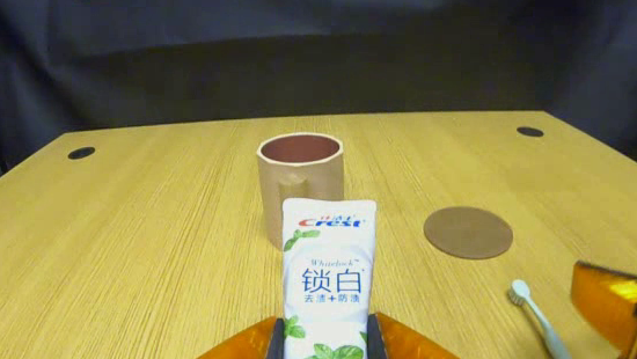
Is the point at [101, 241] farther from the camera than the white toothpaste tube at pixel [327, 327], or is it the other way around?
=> the point at [101, 241]
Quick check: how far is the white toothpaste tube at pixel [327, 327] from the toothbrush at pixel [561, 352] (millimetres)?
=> 180 millimetres
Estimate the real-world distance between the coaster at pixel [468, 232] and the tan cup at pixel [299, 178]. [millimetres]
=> 169 millimetres
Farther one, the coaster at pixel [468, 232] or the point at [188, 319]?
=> the coaster at pixel [468, 232]
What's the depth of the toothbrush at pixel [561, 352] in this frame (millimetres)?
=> 180 millimetres
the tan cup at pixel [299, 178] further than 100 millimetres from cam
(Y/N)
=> Y
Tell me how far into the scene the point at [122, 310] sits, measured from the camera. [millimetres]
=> 241 millimetres
